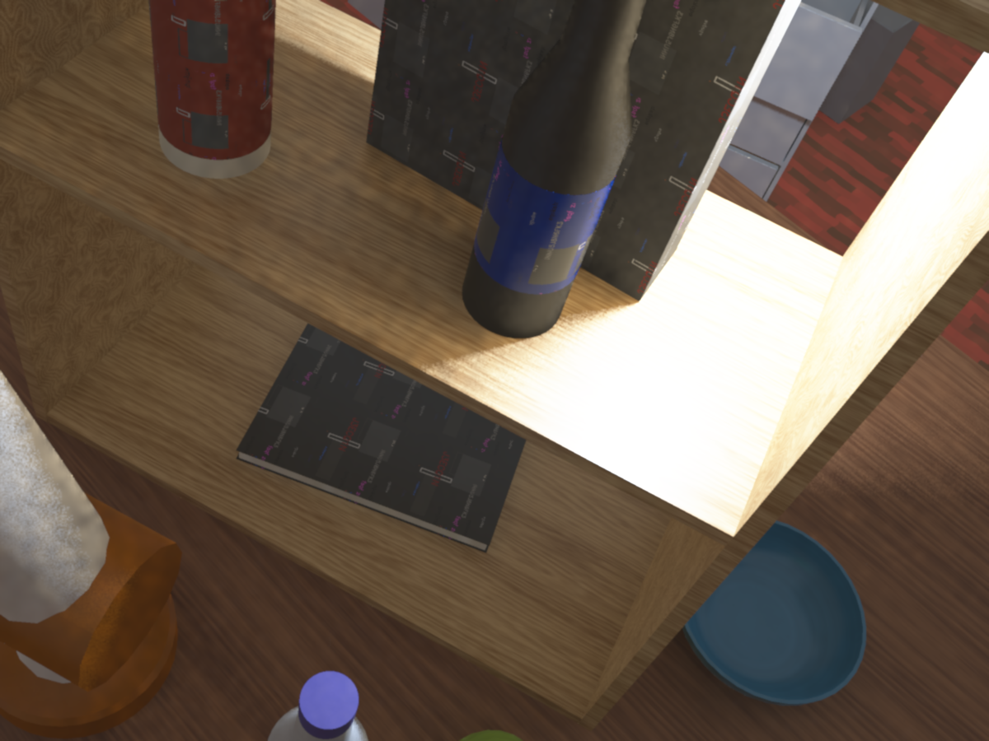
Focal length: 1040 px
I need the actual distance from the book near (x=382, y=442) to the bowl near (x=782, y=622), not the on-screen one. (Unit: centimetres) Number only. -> 36.7
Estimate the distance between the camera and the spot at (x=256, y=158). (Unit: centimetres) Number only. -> 62.6
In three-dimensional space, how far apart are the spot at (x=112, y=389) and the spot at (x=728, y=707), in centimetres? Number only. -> 56.4
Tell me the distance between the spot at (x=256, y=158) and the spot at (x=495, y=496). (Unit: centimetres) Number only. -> 36.2
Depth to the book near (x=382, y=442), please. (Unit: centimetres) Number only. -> 87.3
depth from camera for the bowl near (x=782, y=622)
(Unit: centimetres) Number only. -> 87.3
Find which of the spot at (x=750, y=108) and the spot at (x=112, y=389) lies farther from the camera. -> spot at (x=750, y=108)
